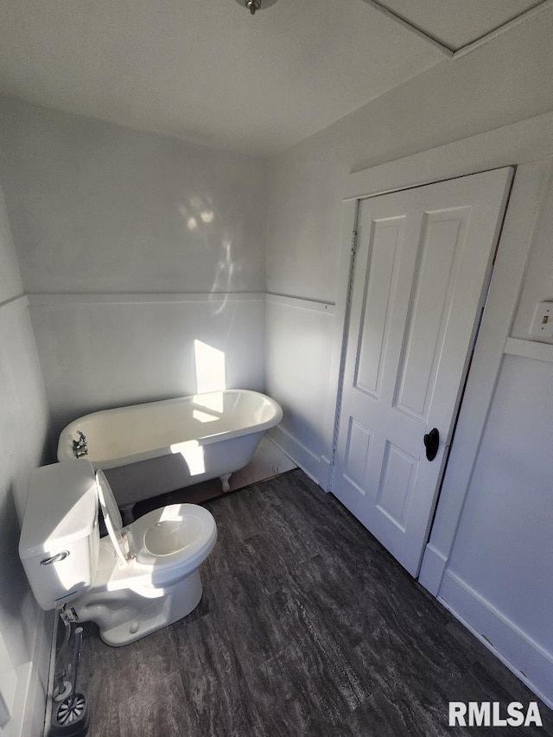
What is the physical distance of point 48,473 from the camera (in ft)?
4.13

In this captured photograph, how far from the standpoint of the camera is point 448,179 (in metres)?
1.23

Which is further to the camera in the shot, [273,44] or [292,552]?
[292,552]

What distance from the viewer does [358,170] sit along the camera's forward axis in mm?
1646

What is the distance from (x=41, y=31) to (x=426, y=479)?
2393 millimetres

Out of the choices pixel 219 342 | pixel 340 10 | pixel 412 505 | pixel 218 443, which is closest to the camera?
pixel 340 10

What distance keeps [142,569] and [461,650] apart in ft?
4.65

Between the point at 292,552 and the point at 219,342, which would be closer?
the point at 292,552

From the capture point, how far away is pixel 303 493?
224cm

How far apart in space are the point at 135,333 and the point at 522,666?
2.73m

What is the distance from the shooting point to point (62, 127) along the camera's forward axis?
1.82 metres

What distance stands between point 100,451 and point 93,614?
43.6 inches

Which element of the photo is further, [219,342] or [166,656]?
[219,342]

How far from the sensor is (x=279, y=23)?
104 centimetres

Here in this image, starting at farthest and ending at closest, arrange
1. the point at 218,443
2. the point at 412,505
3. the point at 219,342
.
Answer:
the point at 219,342
the point at 218,443
the point at 412,505

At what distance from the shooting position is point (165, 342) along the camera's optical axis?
2428 mm

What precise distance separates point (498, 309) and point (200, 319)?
2.01m

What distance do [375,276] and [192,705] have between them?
1996mm

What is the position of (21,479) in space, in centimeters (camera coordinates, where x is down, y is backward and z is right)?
(46, -128, -107)

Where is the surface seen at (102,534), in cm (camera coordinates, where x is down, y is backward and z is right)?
(101, -186, -106)

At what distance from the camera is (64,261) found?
2.00m

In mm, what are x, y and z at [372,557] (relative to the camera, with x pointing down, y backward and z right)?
(1081, -1750, 551)

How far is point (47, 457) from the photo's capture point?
196cm
